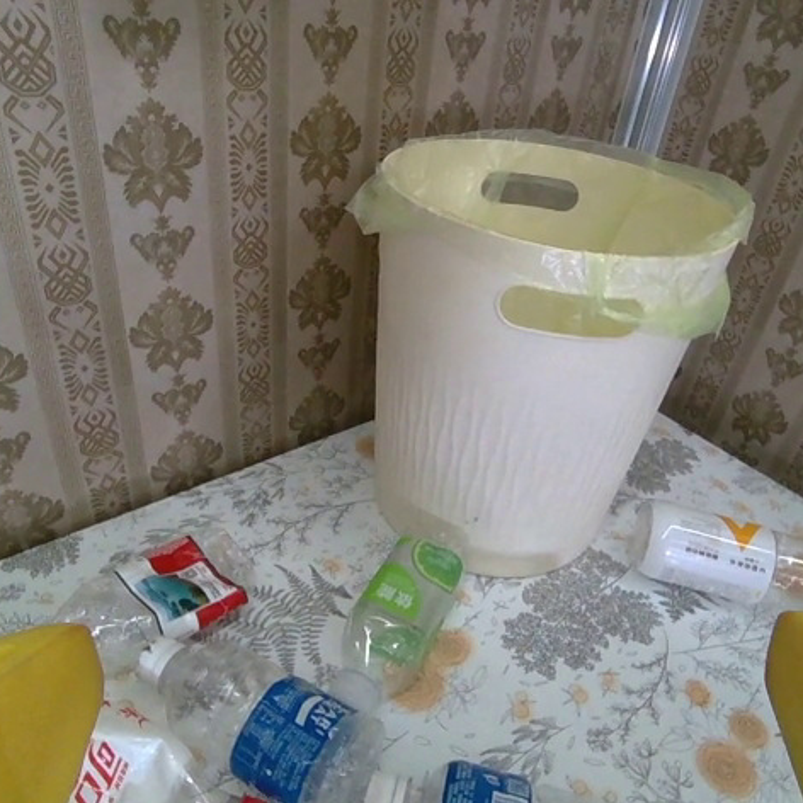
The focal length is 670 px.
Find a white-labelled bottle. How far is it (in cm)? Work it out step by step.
Position in the image: (744, 562)
Opposite edges: (742, 603), (761, 527)
Size in the image = √((761 − 742)² + (603 − 527)²) = 78 px
Real size ≈ 6.5 cm
Distance from the camera = focal length × real size ÷ size in the image = 670 × 6.5 ÷ 78 = 55.8 cm
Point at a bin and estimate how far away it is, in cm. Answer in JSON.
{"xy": [552, 264], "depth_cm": 38.3}
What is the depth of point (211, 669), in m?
0.403
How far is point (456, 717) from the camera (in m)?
0.456
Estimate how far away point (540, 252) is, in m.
0.382
